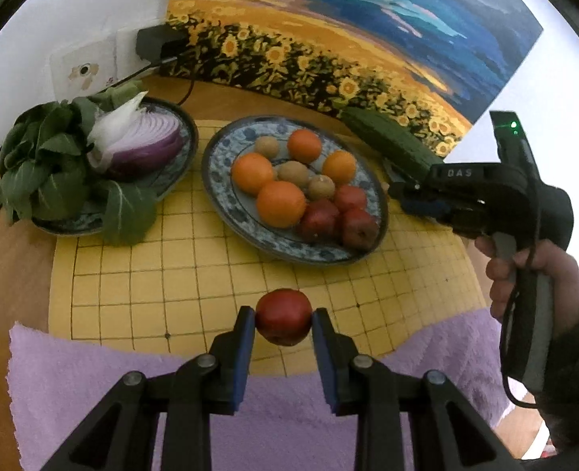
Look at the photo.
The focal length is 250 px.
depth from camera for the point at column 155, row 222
About 16.5 cm.
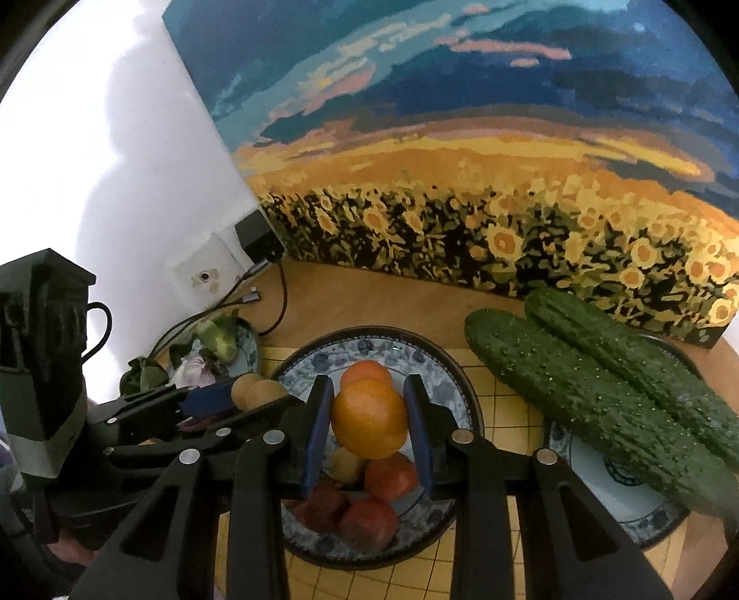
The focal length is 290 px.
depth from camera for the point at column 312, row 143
About 20.3 cm.
